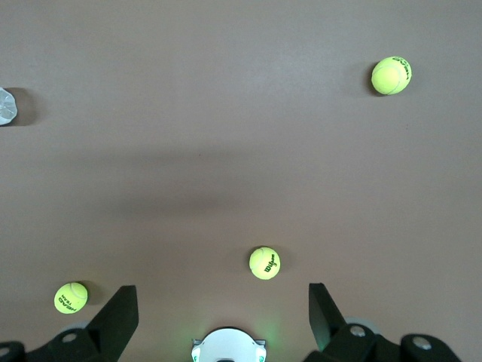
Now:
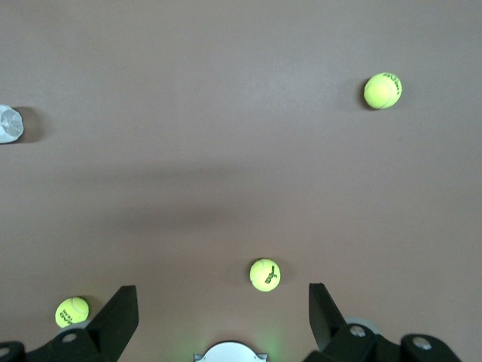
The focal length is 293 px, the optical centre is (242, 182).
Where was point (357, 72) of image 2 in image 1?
[365, 55]
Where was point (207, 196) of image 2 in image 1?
[207, 183]
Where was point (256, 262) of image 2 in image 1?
[256, 250]
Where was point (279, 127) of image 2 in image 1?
[281, 112]
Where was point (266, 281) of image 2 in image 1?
[265, 269]
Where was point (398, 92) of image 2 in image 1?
[408, 77]
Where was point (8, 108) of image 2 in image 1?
[0, 89]
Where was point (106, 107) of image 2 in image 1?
[102, 89]
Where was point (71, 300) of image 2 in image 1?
[69, 285]
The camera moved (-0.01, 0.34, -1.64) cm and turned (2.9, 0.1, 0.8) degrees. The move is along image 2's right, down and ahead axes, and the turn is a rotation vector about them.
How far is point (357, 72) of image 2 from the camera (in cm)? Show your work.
Same point in image 1: (365, 55)
Lens distortion: small
Corrected for the turn = (365, 55) rotated by (-2.9, -0.1, -0.8) degrees = (360, 71)
Disparity in x = 360 - 357 = 3 px, too small to triangulate
Depth by eye ~ 59.0 cm
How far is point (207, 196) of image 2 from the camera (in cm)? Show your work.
Same point in image 1: (207, 183)
Lens distortion: small
Corrected for the turn = (207, 183) rotated by (-2.9, -0.1, -0.8) degrees = (207, 198)
Disparity in y = 198 - 196 = 2 px, too small to triangulate
Depth by eye ~ 65.1 cm
